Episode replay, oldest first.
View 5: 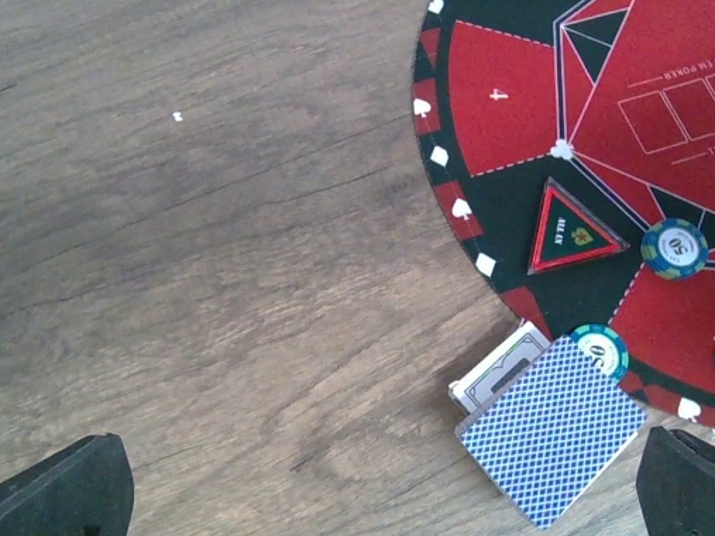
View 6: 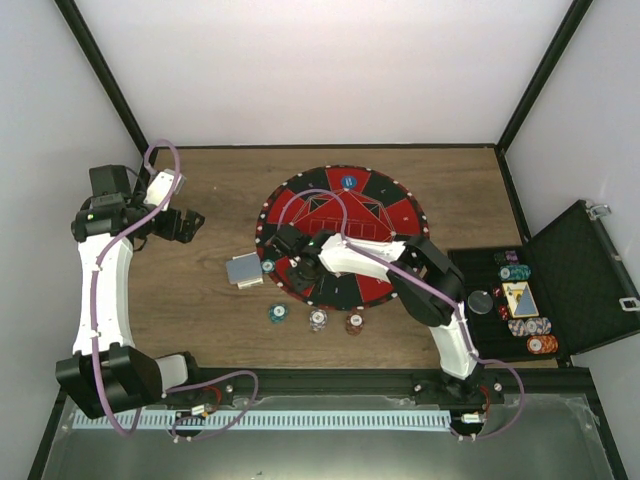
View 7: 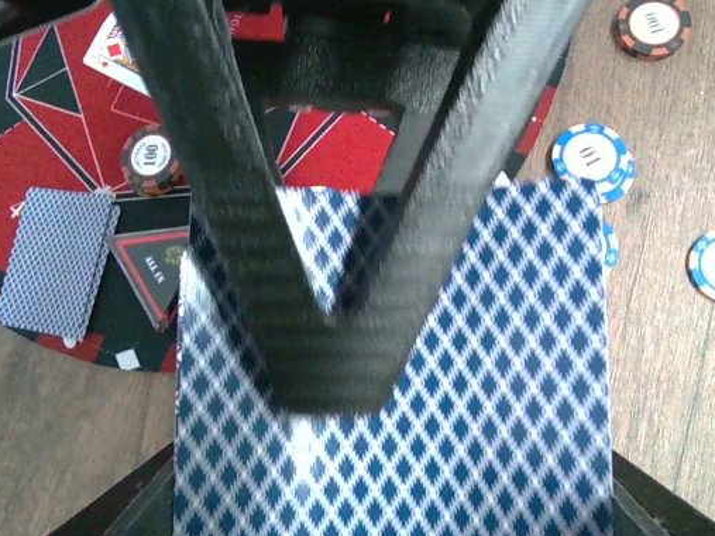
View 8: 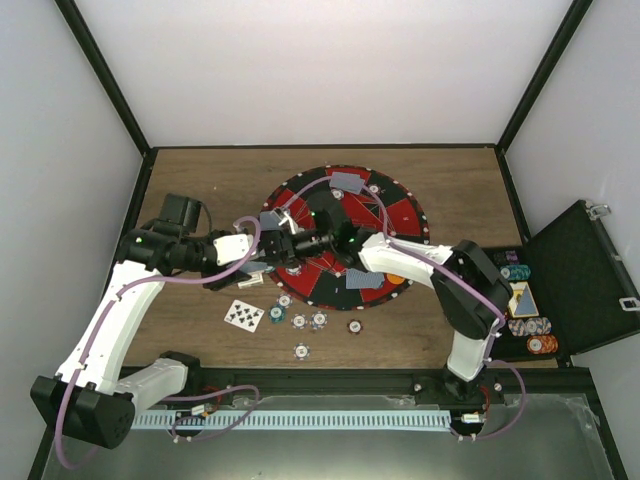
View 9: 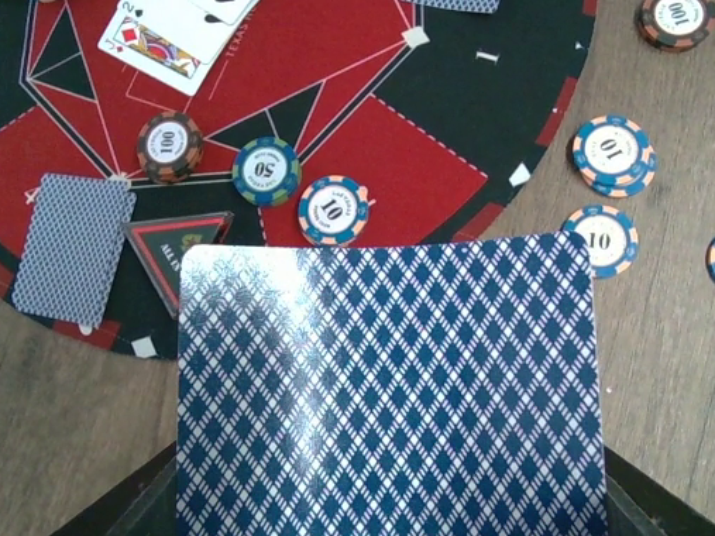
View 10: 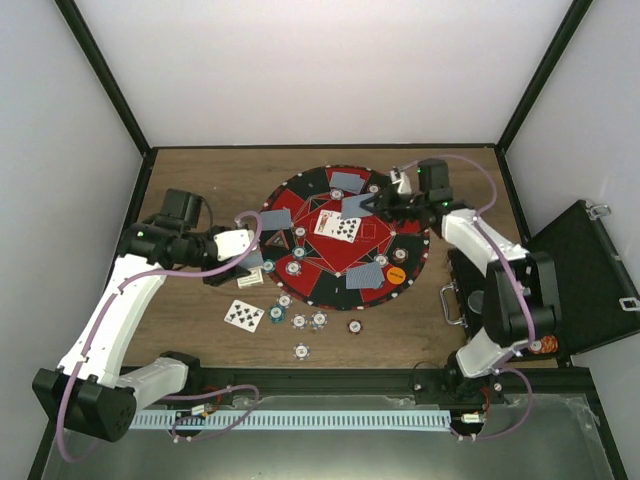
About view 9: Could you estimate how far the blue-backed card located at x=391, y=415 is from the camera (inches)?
around 3 inches
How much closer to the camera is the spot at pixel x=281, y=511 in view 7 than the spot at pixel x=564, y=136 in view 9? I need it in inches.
9 inches
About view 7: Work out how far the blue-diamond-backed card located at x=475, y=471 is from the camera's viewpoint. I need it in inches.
around 3 inches
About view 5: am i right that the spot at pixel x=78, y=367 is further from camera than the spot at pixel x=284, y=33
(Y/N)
N
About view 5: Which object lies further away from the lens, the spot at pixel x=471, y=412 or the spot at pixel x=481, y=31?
the spot at pixel x=481, y=31
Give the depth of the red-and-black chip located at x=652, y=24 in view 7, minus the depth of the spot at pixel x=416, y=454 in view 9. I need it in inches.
9 inches
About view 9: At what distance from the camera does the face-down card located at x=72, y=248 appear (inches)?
around 14 inches
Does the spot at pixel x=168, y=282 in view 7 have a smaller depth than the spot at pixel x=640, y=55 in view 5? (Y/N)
Y
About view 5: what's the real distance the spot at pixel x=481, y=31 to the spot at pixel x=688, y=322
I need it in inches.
around 10 inches
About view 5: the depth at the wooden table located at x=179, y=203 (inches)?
around 15 inches
